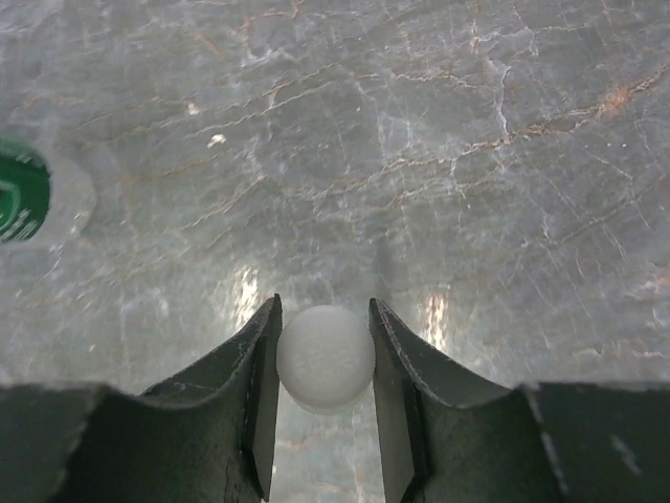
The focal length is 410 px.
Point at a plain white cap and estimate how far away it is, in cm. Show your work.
Pixel: (326, 358)
Edge pixels: (326, 305), (326, 412)
Apparent size = 412 - 305 = 107 px
True size ≈ 3.8 cm
Depth = focal length × true size / apparent size = 410 × 3.8 / 107 = 14.6 cm
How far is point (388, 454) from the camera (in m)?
0.10
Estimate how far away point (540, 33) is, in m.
0.23
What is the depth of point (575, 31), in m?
0.23
